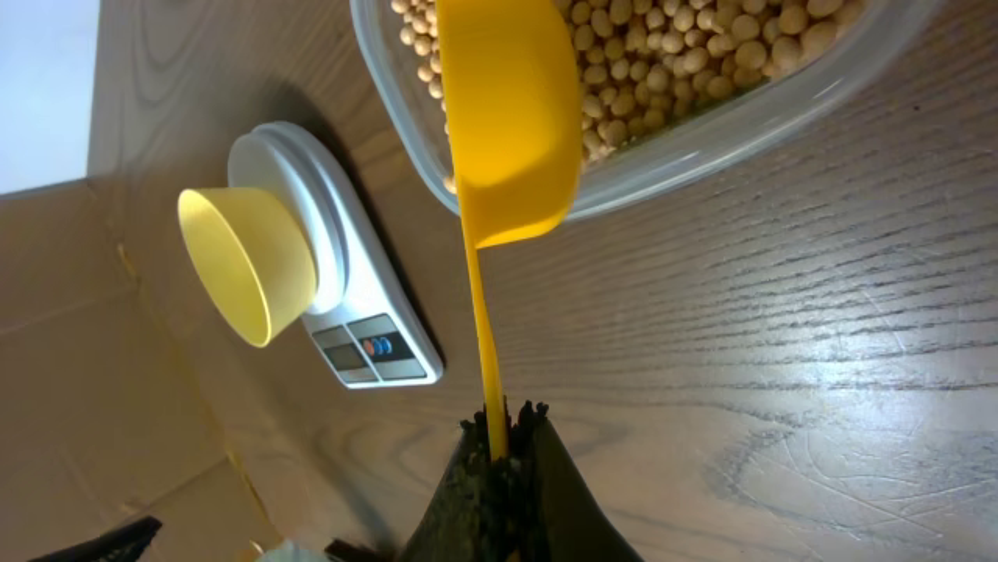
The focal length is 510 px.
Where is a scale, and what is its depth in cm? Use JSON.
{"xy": [359, 319], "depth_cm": 38.2}
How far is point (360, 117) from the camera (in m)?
0.32
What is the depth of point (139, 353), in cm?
94.8
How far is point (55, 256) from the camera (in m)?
0.90
